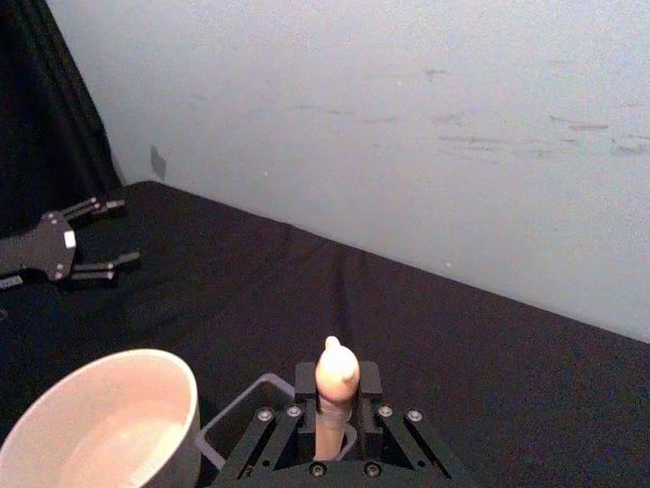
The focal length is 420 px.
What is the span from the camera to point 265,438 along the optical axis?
125 mm

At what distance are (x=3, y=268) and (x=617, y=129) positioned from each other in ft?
1.666

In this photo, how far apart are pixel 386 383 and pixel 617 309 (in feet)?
0.703

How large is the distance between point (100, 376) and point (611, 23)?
0.452m

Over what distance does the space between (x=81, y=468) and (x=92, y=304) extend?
25.5cm

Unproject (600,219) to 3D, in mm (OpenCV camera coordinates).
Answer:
(225, -20, 347)

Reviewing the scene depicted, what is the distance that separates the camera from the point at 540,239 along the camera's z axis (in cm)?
38.9

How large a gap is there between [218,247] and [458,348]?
1.180 feet

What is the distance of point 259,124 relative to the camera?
22.53 inches

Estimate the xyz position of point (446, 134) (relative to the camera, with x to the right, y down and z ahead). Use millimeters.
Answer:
(114, -103, 400)

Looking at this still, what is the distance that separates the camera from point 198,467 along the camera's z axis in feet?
1.002

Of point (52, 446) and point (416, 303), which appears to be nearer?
point (52, 446)

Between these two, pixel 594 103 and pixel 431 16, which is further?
pixel 431 16

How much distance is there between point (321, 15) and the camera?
424 mm

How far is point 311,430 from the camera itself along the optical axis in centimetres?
13.0

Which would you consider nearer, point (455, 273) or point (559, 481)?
point (559, 481)

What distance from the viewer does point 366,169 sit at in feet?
1.593

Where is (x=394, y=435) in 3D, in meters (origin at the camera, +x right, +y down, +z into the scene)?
(0.021, 0.056, 0.125)

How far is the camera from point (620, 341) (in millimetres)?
367

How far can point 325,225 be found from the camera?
0.585m

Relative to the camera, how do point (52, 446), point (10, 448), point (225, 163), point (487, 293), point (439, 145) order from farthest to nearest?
1. point (225, 163)
2. point (487, 293)
3. point (439, 145)
4. point (52, 446)
5. point (10, 448)

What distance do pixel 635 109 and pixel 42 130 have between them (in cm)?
101.9

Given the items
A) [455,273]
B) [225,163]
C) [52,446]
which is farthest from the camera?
[225,163]
